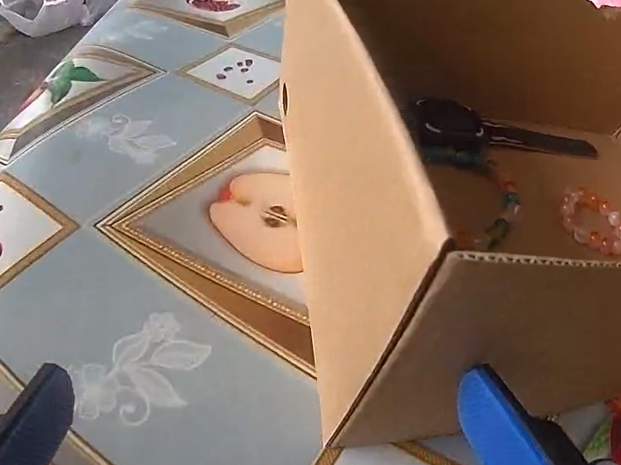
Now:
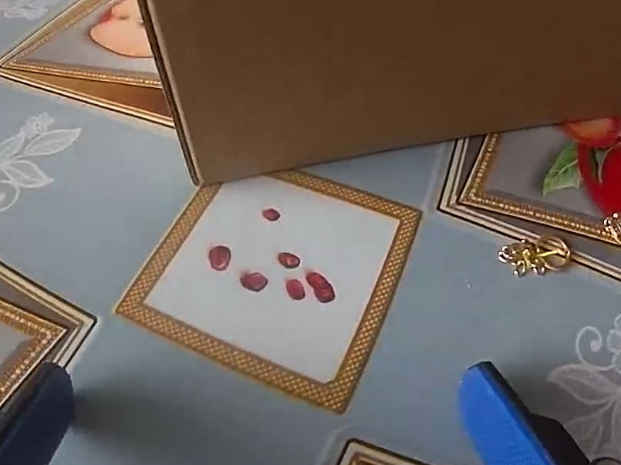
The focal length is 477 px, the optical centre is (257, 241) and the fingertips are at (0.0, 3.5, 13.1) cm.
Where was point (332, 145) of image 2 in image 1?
[444, 429]
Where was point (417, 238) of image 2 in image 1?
out of view
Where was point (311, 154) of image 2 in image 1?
[428, 432]
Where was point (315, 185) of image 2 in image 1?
[422, 455]
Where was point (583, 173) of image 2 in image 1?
[612, 445]
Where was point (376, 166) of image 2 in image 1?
[468, 440]
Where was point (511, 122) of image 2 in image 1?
[571, 404]
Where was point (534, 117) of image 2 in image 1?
[588, 400]
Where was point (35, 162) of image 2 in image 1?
[165, 375]
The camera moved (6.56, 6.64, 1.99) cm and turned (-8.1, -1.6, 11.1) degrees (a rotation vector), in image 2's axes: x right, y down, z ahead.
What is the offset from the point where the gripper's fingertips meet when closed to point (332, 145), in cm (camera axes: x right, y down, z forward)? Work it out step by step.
In image 1: (444, 429)
Lens distortion: too large to triangulate
Depth ≈ 15.4 cm
Right of the camera = (x - centre x) × depth / focal length = (332 - 257) × 15.4 / 477 = 2.4 cm
Down from the camera = (y - centre y) × depth / focal length = (145 - 241) × 15.4 / 477 = -3.1 cm
From the fingertips = (right, down, depth) - fingertips = (2.4, -3.1, 15.4) - (0.0, 3.5, 13.1) = (2.4, -6.6, 2.3) cm
Between the fingers? no
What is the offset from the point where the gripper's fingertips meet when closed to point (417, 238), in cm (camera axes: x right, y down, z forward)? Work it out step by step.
In image 1: out of view, so can't triangulate
Depth ≈ 14.6 cm
Right of the camera ≈ 5.1 cm
Down from the camera ≈ -0.1 cm
From the fingertips = (right, down, depth) - fingertips = (5.1, -0.1, 14.6) - (0.0, 3.5, 13.1) = (5.1, -3.6, 1.5) cm
Between the fingers? no
